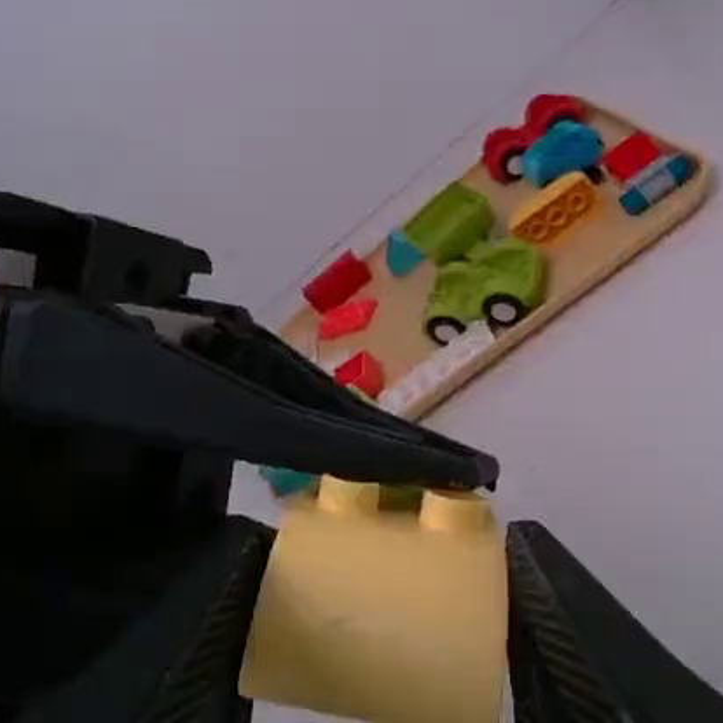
The estimated width of the green vehicle @ (x=496, y=285) is 0.086 metres.
The real-world distance between the pale yellow block @ (x=381, y=613) and the green vehicle @ (x=496, y=285) is approximately 0.386 metres.
Of the green vehicle @ (x=496, y=285) and the pale yellow block @ (x=381, y=613), the camera is farther from the green vehicle.
